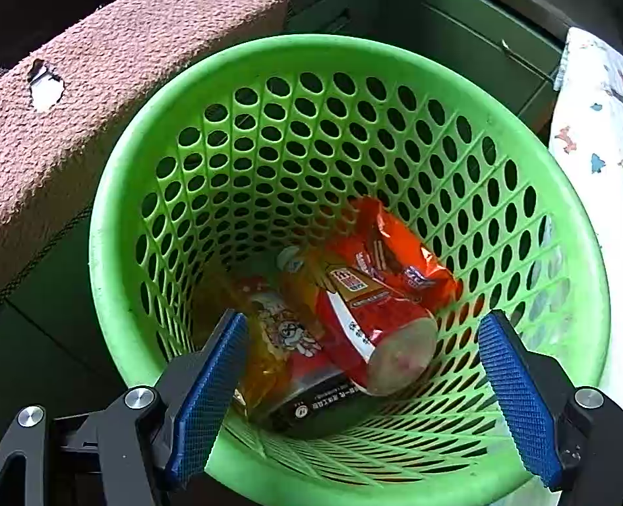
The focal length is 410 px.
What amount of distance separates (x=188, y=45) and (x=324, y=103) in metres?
0.10

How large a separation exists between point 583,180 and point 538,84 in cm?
37.8

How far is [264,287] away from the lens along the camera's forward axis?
0.35 metres

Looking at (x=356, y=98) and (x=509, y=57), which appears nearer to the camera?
(x=356, y=98)

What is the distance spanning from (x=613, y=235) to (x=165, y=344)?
0.978 feet

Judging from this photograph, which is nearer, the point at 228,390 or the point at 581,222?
the point at 228,390

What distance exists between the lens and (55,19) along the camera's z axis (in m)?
0.45

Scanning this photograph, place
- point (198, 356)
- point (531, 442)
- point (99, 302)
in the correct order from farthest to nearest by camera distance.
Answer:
point (99, 302) > point (198, 356) > point (531, 442)

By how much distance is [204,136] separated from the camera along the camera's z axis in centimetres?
22.0

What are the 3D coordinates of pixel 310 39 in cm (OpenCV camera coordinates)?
(-0.3, -12.8, 22.2)

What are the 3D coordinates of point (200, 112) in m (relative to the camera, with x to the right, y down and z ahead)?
(-0.061, -0.073, 0.204)

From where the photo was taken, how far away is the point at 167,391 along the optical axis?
3.34 inches

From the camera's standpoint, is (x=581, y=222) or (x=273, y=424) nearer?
(x=581, y=222)

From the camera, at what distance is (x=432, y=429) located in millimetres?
231

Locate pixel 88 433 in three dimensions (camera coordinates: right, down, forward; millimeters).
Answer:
(-50, 41, 74)

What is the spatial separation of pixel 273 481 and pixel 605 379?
188 millimetres

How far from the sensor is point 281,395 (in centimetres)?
29.1

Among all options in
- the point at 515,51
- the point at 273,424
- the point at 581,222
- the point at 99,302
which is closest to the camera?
the point at 99,302

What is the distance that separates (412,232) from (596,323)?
0.618 feet

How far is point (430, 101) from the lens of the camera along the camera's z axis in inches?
10.17

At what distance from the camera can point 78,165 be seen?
0.637ft

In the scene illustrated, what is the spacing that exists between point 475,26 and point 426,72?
1.450 feet

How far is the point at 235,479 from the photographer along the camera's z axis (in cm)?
11.7
